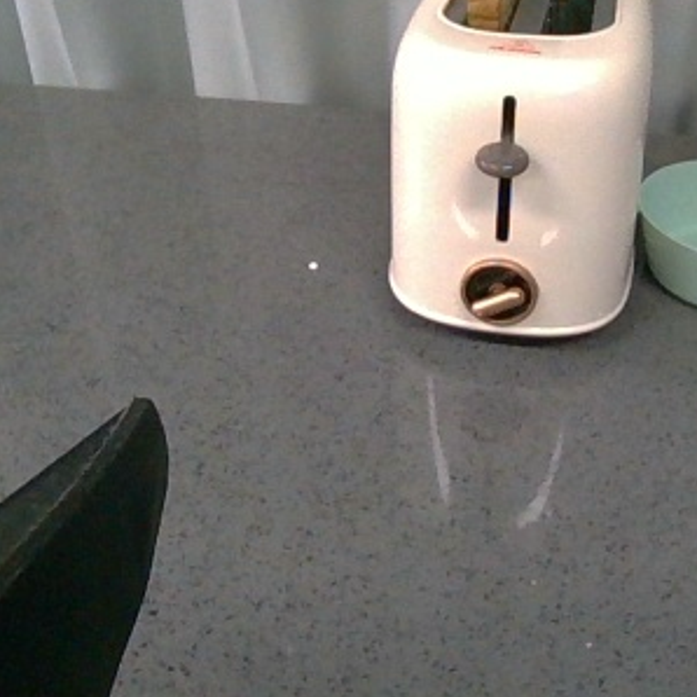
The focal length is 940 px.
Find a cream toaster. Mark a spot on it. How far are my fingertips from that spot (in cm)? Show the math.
Where the fingertips would meet: at (527, 438), depth ≈ 10.2 cm
Cream toaster: at (518, 125), depth ≈ 42.8 cm
Forward = object depth - fingertip depth = 42.8 - 10.2 = 32.6 cm
Right of the fingertips ≈ 2.4 cm
Down from the fingertips ≈ -7.5 cm
Distance = √(forward² + right² + down²) = √(32.6² + 2.4² + (-7.5)²) = 33.5 cm
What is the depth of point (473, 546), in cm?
39.2
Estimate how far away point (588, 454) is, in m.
0.44
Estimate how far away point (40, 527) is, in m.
0.08
